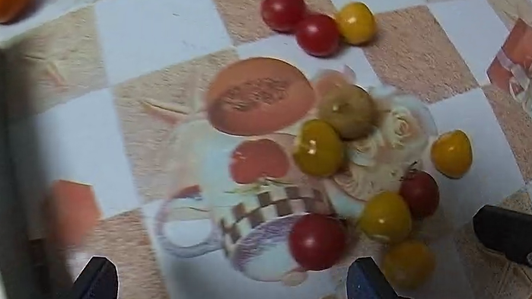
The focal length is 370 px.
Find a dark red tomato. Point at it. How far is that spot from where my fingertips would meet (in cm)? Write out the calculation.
Where the fingertips would meet: pixel (230, 259), depth ≈ 13.1 cm
Dark red tomato: pixel (318, 237), depth ≈ 13.3 cm
Ahead = object depth − fingertip depth = 13.3 − 13.1 = 0.2 cm
Right of the fingertips ≈ 3.3 cm
Down from the fingertips ≈ -0.7 cm
Straight-line distance = √(ahead² + right² + down²) = √(0.2² + 3.3² + (-0.7)²) = 3.4 cm
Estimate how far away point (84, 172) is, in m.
0.16
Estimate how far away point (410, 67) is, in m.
0.18
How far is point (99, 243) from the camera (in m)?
0.15
